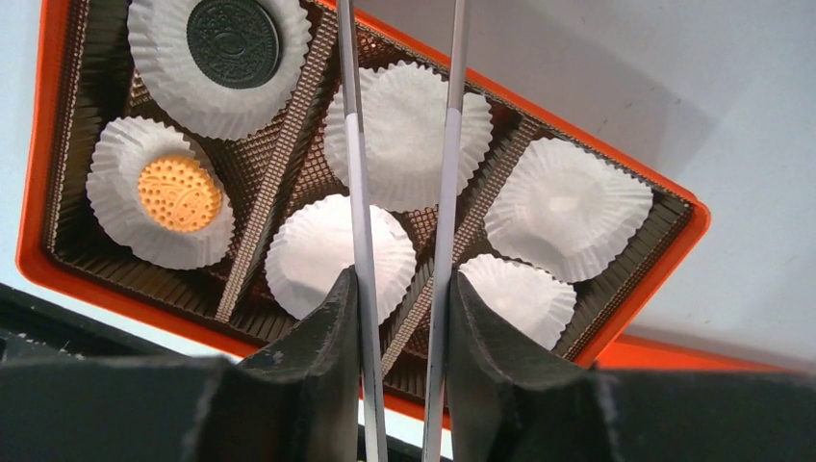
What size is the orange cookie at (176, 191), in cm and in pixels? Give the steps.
Physical size: about 4.6 cm
Opposite edges: (156, 160), (201, 228)
Size in the image = sqrt((201 - 156)^2 + (228 - 160)^2) = 82 px
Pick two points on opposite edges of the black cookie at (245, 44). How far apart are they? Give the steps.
Physical size: about 4.8 cm
Opposite edges: (188, 44), (280, 44)
Size in the image = 280 - 188 = 92 px
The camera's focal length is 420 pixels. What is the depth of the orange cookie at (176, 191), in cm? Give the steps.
Depth = focal length * physical size / size in the image = 420 * 4.6 / 82 = 23.6 cm
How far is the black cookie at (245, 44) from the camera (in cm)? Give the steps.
Depth = focal length * physical size / size in the image = 420 * 4.8 / 92 = 21.9 cm
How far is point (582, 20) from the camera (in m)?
0.224
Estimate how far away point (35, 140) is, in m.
0.193
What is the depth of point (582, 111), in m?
0.243
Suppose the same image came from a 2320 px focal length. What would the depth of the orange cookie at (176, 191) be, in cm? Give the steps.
Depth = focal length * physical size / size in the image = 2320 * 4.6 / 82 = 130.1 cm
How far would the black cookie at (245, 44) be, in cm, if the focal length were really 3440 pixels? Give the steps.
Depth = focal length * physical size / size in the image = 3440 * 4.8 / 92 = 179.5 cm
